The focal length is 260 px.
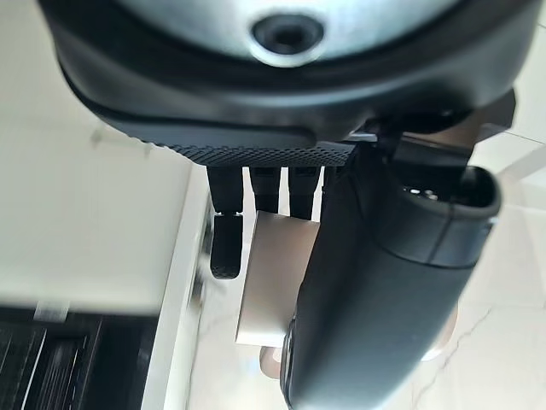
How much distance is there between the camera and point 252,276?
135mm

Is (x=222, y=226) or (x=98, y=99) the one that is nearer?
(x=98, y=99)

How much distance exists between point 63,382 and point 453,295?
0.656 metres

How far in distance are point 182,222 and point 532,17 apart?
589 millimetres

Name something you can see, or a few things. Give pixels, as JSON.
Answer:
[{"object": "mug", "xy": [270, 362]}]

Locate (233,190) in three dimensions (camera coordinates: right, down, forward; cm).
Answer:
(-2.9, -1.4, 14.4)

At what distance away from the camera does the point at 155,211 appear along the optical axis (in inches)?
23.35

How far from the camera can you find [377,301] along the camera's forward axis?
6.8 centimetres

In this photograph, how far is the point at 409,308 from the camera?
0.219ft

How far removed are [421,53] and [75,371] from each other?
26.18 inches

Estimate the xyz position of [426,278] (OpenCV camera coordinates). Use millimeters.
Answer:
(34, 15, 62)

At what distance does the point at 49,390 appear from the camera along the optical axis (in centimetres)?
45.4

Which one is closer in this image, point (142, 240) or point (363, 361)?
point (363, 361)

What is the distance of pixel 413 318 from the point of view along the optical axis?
68mm

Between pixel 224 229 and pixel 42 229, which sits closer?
pixel 224 229

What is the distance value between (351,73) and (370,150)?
0.76 inches

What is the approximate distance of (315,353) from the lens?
8.1 centimetres

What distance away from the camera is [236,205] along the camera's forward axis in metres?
0.150
